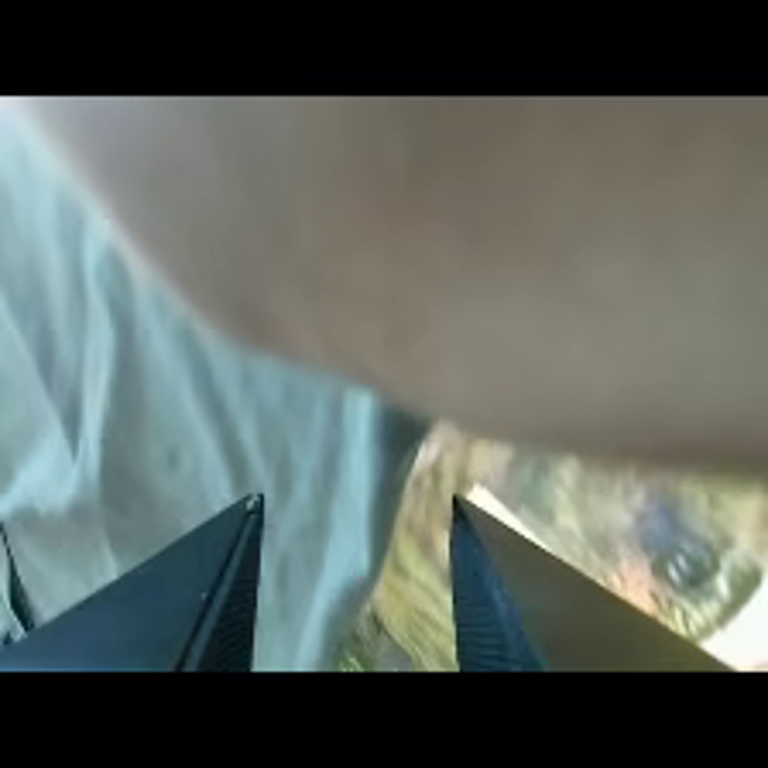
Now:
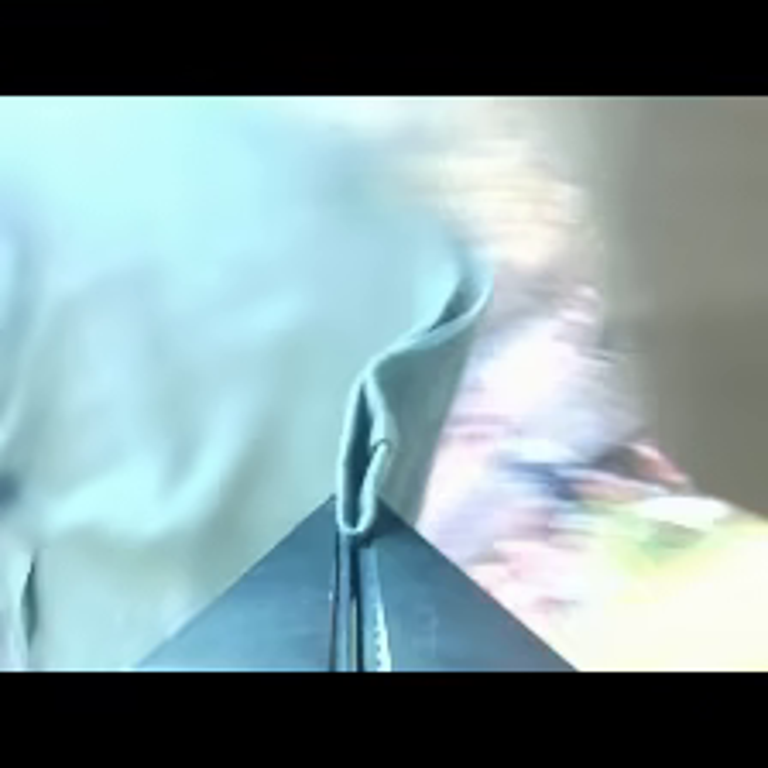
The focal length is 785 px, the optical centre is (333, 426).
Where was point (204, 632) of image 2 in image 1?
on the gripper
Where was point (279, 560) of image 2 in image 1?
on the gripper
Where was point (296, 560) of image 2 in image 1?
on the gripper
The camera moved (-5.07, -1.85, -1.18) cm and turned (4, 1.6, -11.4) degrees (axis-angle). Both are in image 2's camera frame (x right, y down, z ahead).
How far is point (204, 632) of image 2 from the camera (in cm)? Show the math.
In image 1: it moves with the camera, so can't triangulate
Depth by eye ~ 10.5 cm
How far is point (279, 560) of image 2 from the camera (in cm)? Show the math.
In image 1: it moves with the camera, so can't triangulate
Depth by eye ~ 13.1 cm
